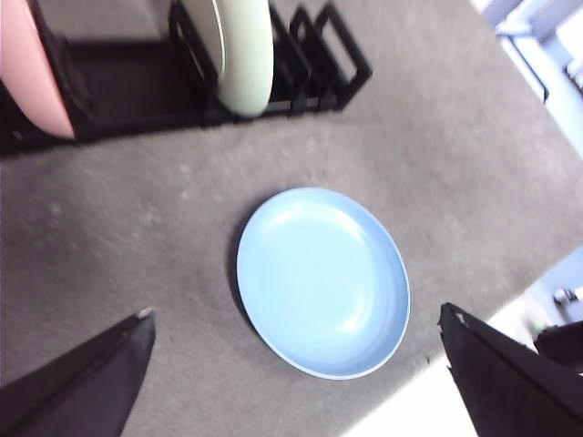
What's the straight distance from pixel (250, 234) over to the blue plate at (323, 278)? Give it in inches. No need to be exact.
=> 4
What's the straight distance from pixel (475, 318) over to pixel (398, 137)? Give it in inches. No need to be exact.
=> 21
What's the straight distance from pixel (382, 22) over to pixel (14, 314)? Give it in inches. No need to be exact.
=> 27
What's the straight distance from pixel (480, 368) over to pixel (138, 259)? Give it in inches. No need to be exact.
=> 13
